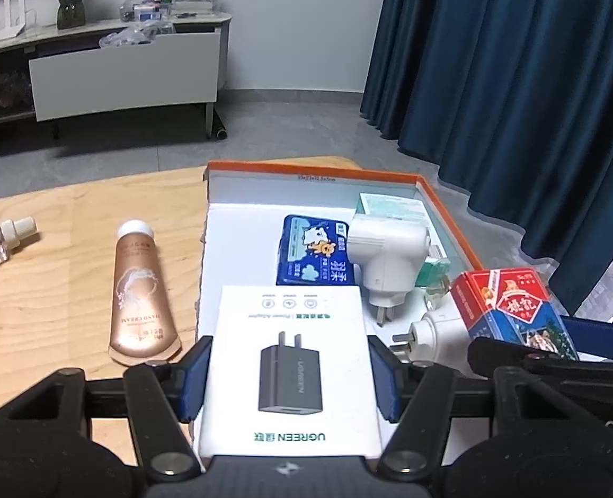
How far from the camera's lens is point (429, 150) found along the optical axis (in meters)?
1.510

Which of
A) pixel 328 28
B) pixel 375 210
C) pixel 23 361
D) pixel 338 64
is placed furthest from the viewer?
pixel 338 64

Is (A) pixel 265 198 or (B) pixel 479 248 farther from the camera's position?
(B) pixel 479 248

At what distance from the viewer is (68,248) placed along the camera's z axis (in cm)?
32.5

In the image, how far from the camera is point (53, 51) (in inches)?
37.89

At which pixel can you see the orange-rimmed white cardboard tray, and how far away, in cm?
(243, 242), 36.2 cm

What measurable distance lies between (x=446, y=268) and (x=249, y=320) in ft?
0.787

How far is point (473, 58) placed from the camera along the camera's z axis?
45.13 inches

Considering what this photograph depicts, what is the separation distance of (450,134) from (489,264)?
52.5cm

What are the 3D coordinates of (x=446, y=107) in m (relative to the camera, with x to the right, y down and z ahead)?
(0.539, -0.543, 1.383)

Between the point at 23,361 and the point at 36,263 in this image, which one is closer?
the point at 23,361

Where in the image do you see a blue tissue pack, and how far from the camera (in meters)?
[313, 250], 0.314 meters

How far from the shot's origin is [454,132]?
1.294 m

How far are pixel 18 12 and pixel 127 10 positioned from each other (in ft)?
1.645

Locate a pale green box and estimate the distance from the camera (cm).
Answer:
[392, 205], 38.8 cm

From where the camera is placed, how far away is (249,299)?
153 millimetres

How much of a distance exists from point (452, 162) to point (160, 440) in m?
1.430

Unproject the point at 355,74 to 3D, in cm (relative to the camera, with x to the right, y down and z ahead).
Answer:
(24.4, -85.7, 180.2)

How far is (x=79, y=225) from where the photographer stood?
35.1cm

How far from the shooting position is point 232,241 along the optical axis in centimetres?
36.2
